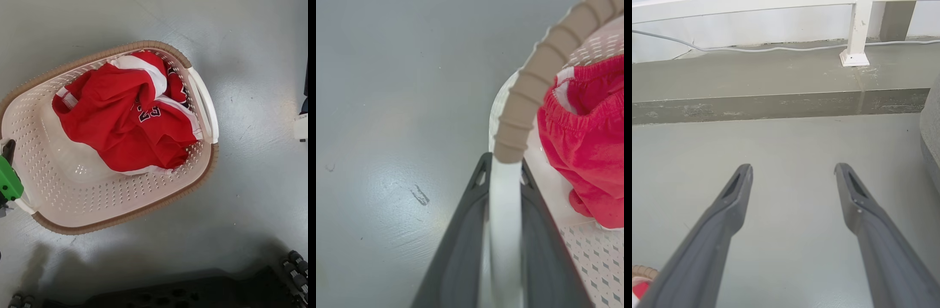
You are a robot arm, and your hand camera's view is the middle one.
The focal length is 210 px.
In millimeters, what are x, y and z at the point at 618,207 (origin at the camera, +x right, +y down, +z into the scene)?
(124, 45, 162)

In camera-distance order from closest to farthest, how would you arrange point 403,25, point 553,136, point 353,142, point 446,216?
point 553,136 < point 403,25 < point 353,142 < point 446,216

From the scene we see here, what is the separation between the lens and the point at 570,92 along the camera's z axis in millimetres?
156

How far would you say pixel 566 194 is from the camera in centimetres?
20.0

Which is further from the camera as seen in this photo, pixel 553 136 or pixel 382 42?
pixel 382 42

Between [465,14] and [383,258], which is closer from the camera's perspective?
[465,14]

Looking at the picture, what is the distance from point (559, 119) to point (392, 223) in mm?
192

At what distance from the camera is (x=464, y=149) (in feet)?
0.70

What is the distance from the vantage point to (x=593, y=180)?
0.14m

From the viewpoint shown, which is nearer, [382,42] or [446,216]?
[382,42]

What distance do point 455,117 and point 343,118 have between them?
0.10 m

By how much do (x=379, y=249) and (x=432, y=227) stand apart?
58 millimetres

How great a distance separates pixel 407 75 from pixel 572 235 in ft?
0.73

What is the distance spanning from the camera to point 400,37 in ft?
0.57

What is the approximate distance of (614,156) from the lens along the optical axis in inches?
5.19

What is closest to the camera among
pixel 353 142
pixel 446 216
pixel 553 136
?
pixel 553 136

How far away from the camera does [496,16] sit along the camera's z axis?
177 mm

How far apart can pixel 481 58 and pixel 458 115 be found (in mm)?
57

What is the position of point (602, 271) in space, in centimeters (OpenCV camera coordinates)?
(11.7, 10.5, 17.3)

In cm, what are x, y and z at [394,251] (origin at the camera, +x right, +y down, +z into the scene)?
(-8.1, 10.5, 23.7)

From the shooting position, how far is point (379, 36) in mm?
173

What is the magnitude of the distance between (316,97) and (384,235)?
0.15 metres

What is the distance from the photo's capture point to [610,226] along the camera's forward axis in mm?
170
